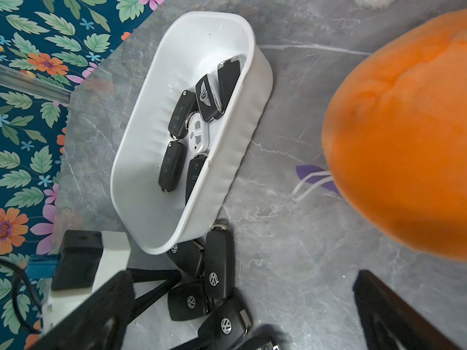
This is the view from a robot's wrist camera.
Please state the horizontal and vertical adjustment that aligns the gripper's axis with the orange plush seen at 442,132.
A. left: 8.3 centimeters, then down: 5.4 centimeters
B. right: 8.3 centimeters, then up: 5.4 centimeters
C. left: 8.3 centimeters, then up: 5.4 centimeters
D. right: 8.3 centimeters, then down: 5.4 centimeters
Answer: B.
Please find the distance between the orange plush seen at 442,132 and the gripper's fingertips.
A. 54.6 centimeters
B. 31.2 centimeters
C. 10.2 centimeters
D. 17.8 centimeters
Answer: C.
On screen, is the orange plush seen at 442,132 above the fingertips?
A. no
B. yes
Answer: B.
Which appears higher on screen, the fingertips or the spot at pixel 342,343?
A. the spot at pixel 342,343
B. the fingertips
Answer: B.
